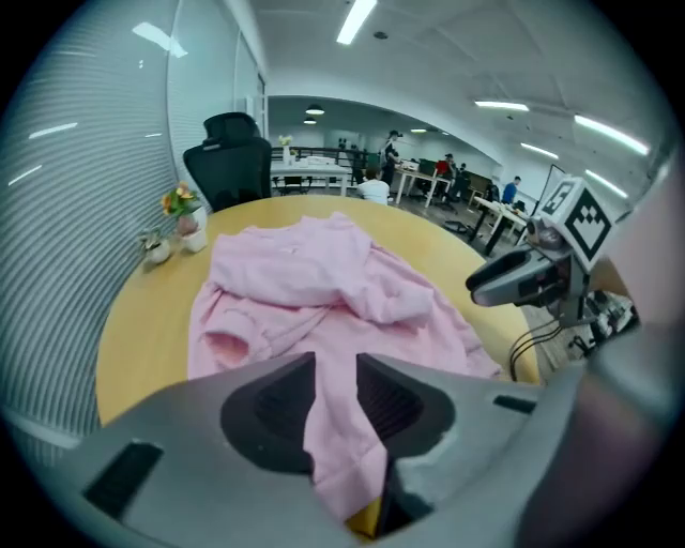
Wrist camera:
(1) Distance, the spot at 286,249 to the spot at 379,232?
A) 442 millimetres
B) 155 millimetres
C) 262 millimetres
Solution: C
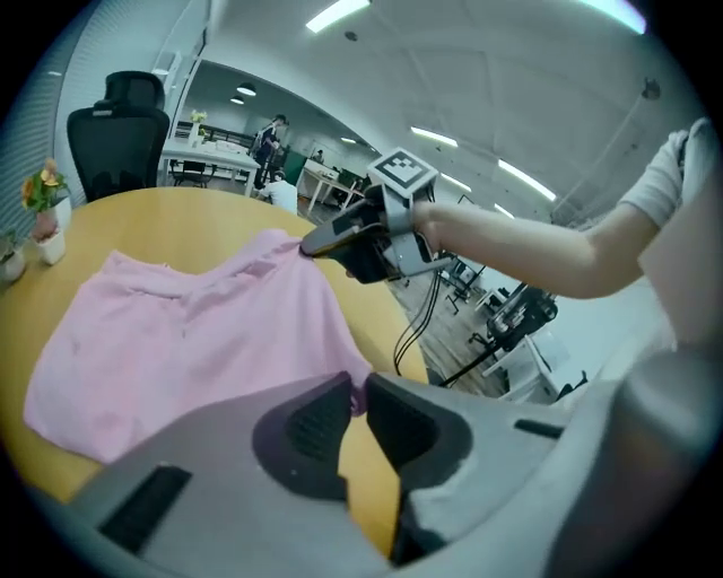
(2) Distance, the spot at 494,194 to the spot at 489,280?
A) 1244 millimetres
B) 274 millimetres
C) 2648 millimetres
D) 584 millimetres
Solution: C
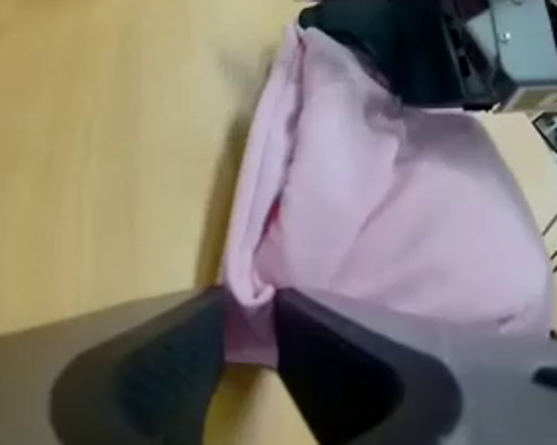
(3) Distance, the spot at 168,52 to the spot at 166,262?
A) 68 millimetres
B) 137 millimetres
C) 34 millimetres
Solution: B
